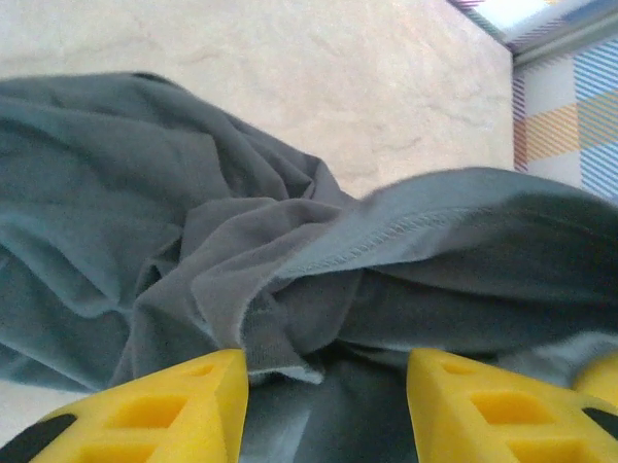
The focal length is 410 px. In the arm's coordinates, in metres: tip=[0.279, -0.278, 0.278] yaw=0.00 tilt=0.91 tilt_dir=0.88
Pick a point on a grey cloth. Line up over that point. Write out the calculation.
Grey cloth: at (170, 236)
Where the gripper would land: (108, 324)
Offset right in the picture ≈ 0.031 m
Offset up in the picture ≈ 0.060 m
Picture right, in the arm's axes = (cos(yaw), sin(yaw)) = (cos(0.00), sin(0.00)) = (1.000, 0.000)
Picture up, in the arm's axes = (-sin(yaw), cos(yaw)) = (0.000, 1.000)
Move = offset right · picture right + offset up · picture up = 0.031 · (1.000, 0.000) + 0.060 · (0.000, 1.000) = (0.031, 0.060) m
New position = tip + move = (0.279, -0.278) + (0.031, 0.060) = (0.310, -0.218) m
Distance to move = √(0.031² + 0.060²) = 0.068 m
Lined up before the move (within 0.02 m)? 0.068 ≥ 0.02, so no
